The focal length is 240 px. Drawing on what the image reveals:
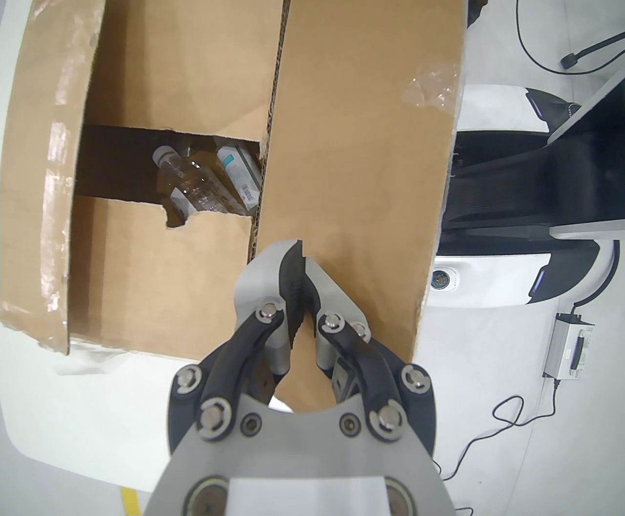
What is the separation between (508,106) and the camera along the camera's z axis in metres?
0.538

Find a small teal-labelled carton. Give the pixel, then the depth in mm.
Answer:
(240, 171), 291 mm

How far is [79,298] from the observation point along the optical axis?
0.604 ft

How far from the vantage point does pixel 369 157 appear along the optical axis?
0.140m

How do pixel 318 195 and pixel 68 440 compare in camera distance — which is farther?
pixel 68 440

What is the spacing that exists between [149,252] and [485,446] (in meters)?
1.403

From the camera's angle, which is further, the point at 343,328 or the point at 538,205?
the point at 538,205

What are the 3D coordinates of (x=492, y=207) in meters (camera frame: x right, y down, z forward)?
(0.467, -0.130, 0.556)

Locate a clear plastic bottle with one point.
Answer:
[196,188]

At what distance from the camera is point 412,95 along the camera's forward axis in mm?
137

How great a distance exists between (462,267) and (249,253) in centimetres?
57.4

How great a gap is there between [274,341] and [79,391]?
495 millimetres

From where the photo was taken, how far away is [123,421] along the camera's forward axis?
35.4cm

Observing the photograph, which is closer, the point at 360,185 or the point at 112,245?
the point at 360,185

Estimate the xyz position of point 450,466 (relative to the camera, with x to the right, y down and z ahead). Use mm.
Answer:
(626, 879, 918)

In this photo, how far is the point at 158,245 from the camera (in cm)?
18.0

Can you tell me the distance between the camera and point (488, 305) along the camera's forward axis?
0.592 meters

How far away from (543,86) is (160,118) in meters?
1.434

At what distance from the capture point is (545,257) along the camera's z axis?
54.7cm
